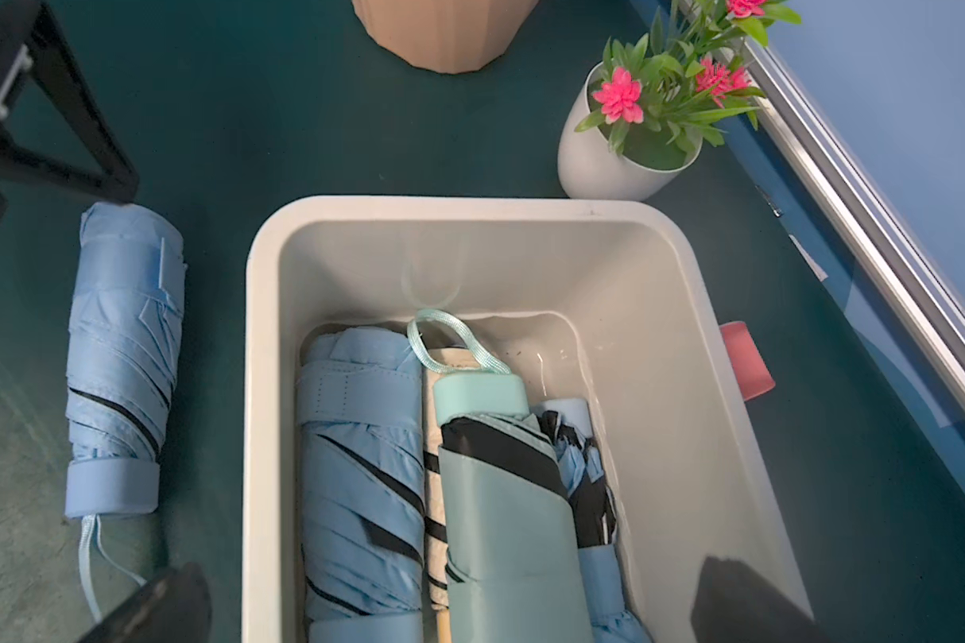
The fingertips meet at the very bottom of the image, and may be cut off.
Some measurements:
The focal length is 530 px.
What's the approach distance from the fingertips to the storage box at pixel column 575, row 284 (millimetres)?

The storage box at pixel column 575, row 284 is 236 mm ahead.

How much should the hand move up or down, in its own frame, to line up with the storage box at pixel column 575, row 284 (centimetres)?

Go 4.8 cm down.

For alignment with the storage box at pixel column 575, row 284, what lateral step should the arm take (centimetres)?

Estimate: 7.3 cm to the right.

